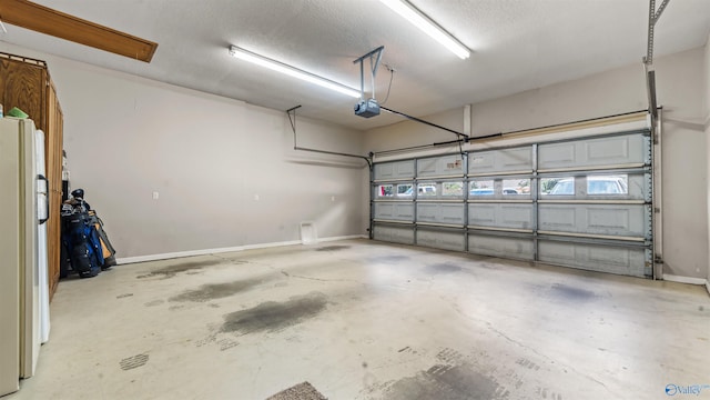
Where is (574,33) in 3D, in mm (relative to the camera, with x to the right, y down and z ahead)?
(2916, -2208, 3777)

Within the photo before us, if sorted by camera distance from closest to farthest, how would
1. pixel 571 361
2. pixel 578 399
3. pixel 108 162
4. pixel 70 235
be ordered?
pixel 578 399 → pixel 571 361 → pixel 70 235 → pixel 108 162

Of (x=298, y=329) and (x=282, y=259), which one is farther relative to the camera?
(x=282, y=259)

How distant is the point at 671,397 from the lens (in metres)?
1.70

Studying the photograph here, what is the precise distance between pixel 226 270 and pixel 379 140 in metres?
5.76

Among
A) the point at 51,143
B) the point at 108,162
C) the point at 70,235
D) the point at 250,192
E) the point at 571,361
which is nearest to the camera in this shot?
the point at 571,361

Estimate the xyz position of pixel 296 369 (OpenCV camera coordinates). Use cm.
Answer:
(-40, 116, 195)

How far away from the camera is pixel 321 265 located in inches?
200

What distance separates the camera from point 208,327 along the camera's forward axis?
102 inches

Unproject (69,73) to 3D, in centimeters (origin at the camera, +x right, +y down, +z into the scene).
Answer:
(-465, -205, 462)

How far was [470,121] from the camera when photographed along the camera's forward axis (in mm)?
6594

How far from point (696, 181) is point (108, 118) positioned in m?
9.34

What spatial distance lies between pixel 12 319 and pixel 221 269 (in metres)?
3.08

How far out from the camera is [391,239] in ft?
27.1

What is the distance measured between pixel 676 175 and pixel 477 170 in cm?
296

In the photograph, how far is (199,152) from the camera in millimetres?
5984

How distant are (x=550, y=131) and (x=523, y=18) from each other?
2692mm

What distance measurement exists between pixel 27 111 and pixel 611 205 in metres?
7.96

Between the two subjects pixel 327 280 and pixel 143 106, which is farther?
pixel 143 106

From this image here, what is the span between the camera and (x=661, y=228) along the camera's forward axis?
4.33 m

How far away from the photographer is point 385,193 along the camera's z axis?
8500 mm

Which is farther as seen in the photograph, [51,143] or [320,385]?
[51,143]

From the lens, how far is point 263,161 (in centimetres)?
699
